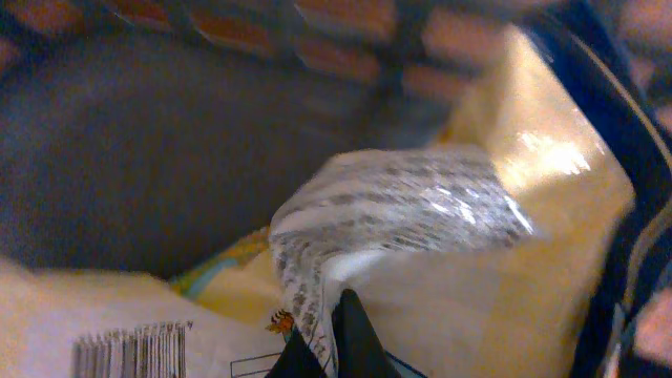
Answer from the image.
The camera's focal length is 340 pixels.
The distance from the camera to the spot at pixel (633, 41) comes out to 17.3 centimetres.
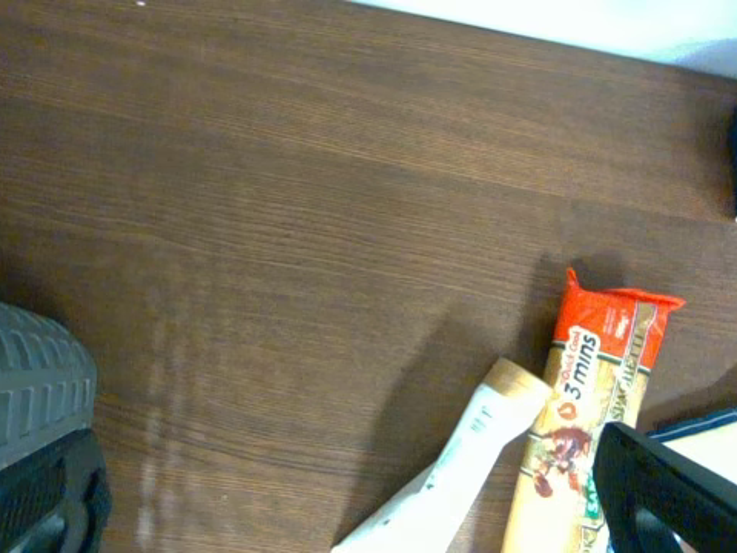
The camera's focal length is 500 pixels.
The distance from the camera to the spot at pixel (138, 51) comes out to 43.7 centimetres.
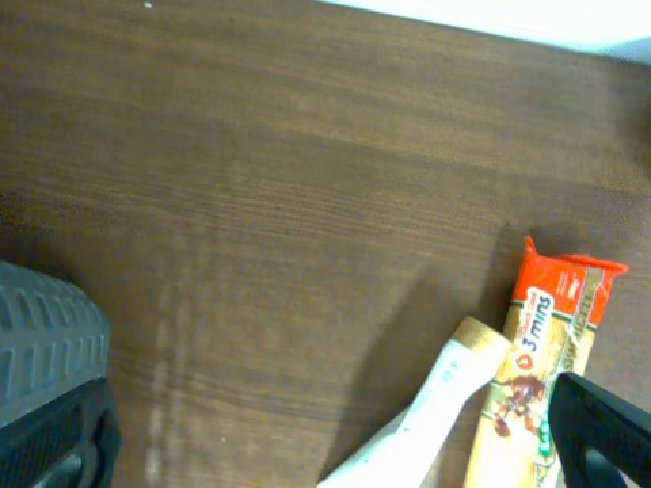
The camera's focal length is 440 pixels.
The distance from the camera to the spot at pixel (176, 240) comes out to 42.3 centimetres.
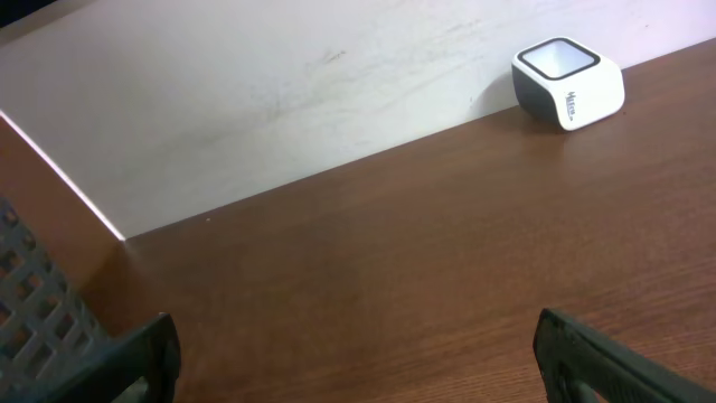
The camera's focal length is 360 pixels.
The distance from the camera to the spot at pixel (629, 365) comes out to 6.6 centimetres.
